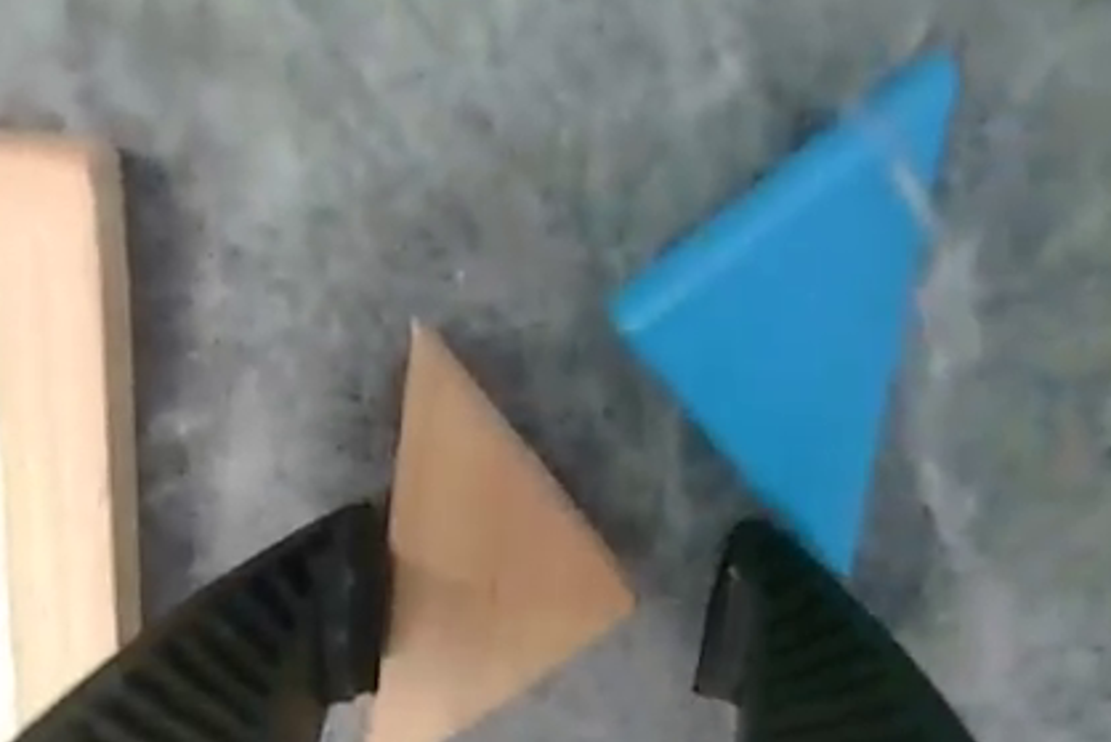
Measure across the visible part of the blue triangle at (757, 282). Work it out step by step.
Real span ≈ 2.2 cm
Edges: (658, 260), (906, 317)
Span in pixels = √((906 − 658)² + (317 − 260)²) = 254 px
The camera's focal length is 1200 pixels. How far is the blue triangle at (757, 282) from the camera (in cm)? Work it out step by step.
Distance from the camera = focal length × real span ÷ span in pixels = 1200 × 2.2 ÷ 254 = 10.4 cm
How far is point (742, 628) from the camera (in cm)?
11.1
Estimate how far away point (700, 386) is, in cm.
10.8
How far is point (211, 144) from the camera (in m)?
0.109
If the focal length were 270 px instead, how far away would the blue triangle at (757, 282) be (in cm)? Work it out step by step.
Distance from the camera = focal length × real span ÷ span in pixels = 270 × 2.2 ÷ 254 = 2.3 cm
